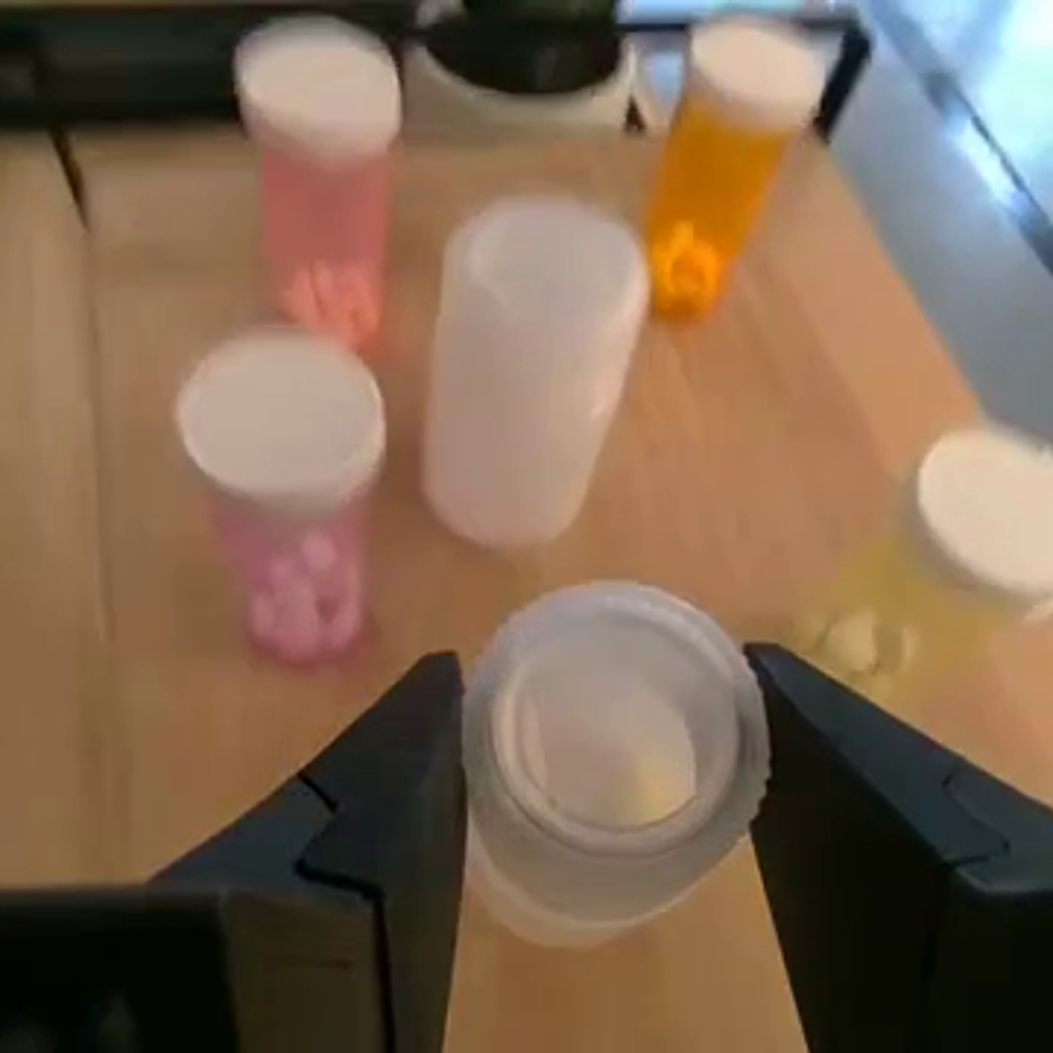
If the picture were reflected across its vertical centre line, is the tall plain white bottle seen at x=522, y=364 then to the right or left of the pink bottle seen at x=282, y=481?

left

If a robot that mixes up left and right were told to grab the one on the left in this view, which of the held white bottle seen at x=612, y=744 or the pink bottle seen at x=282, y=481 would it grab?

the held white bottle

